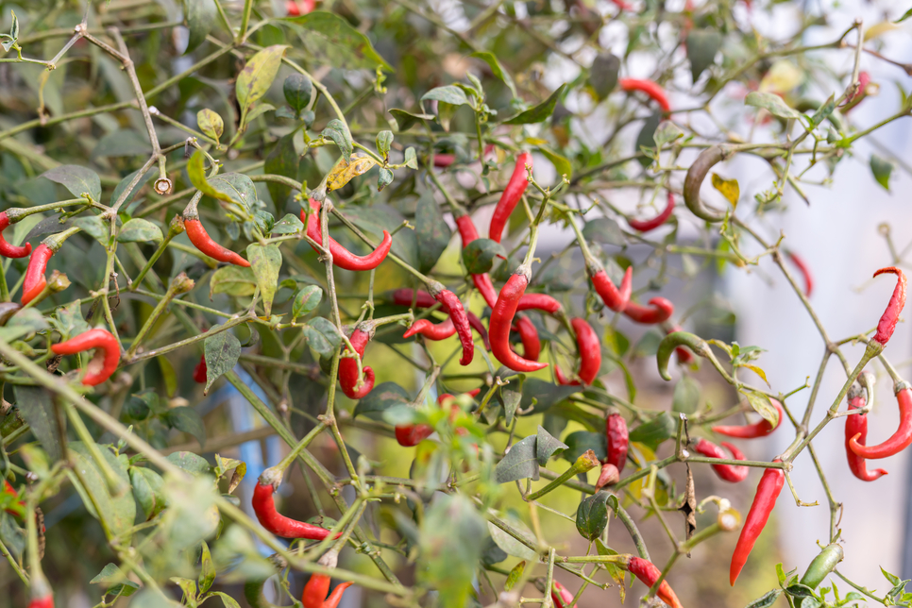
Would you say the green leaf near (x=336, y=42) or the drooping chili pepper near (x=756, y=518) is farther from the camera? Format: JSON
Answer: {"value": "green leaf"}
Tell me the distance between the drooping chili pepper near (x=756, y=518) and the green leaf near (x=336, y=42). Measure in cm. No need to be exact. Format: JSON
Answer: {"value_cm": 29}
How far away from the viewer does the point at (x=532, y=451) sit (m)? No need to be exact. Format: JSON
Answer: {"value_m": 0.29}
